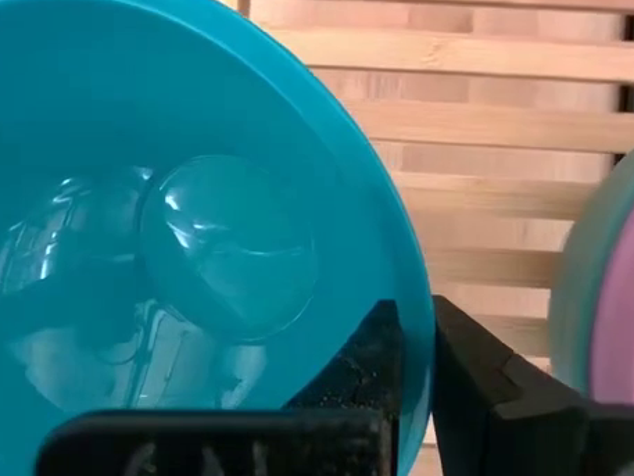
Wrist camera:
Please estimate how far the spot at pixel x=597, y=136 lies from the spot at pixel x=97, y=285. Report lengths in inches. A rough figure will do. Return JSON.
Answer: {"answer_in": 7}
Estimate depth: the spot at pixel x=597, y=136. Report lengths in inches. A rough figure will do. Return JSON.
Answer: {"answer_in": 6}
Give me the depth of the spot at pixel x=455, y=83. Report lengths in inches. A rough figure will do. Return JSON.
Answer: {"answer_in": 6}
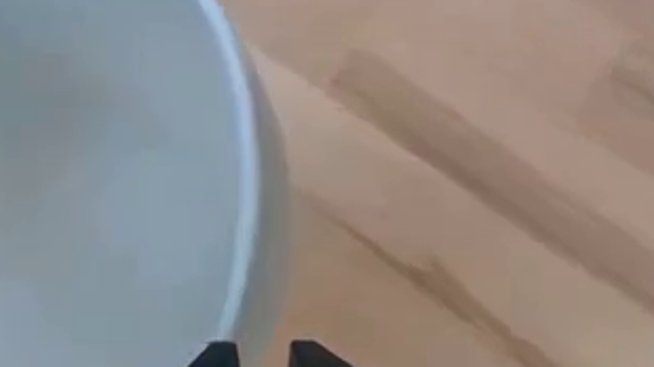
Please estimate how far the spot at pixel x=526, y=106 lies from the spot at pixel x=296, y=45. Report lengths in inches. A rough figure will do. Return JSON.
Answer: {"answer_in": 4}
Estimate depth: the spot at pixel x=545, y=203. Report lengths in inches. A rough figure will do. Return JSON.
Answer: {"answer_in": 12}
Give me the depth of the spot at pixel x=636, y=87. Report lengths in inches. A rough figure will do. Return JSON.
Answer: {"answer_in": 12}
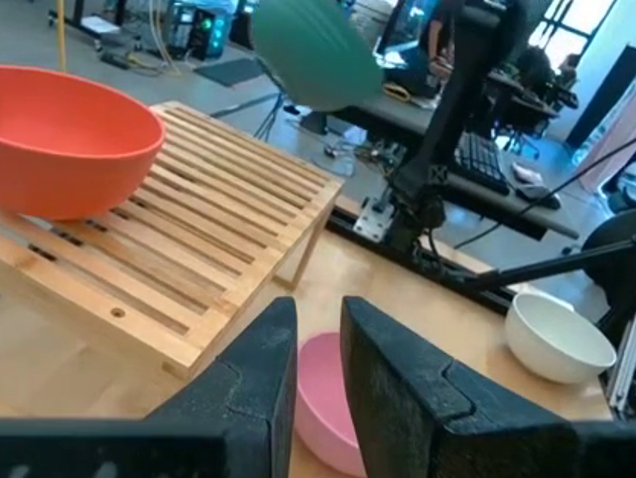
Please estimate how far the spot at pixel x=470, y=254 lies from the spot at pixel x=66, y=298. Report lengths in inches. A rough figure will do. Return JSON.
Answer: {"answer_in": 36}
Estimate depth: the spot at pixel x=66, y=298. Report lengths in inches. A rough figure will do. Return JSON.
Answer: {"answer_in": 11}
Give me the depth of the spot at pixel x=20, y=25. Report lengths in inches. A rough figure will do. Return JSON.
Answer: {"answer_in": 155}
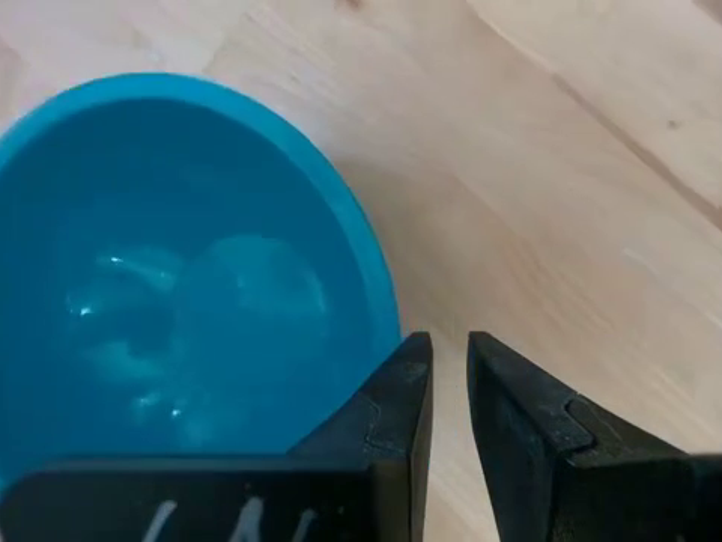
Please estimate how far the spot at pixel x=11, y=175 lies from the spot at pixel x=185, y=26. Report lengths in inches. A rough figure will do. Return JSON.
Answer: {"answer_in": 4}
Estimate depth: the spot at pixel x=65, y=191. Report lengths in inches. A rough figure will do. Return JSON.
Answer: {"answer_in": 6}
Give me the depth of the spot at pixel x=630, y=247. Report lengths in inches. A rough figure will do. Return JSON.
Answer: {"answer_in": 6}
